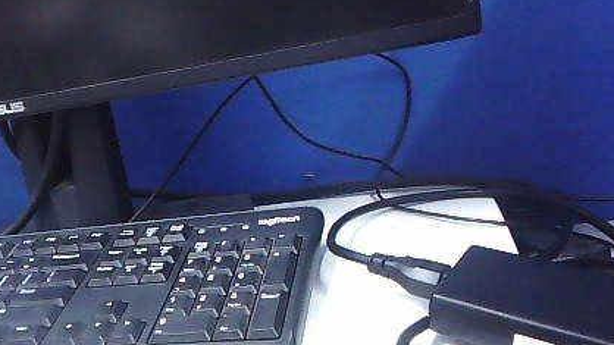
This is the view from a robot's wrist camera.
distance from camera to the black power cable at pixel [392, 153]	22.7 inches
